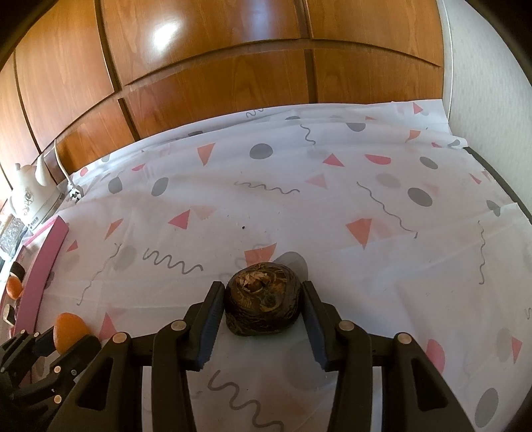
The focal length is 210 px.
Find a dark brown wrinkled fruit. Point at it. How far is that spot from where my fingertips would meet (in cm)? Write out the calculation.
Where the fingertips would meet: at (263, 288), depth ≈ 12.9 cm
Dark brown wrinkled fruit: at (263, 306), depth ≈ 9.8 cm
Forward = object depth - fingertip depth = 9.8 - 12.9 = -3.1 cm
Right of the fingertips ≈ 0.0 cm
Down from the fingertips ≈ 0.1 cm
Distance = √(forward² + right² + down²) = √((-3.1)² + 0.0² + 0.1²) = 3.1 cm
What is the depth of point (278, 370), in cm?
9.0
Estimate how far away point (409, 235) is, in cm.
13.2
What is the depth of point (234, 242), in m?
0.156
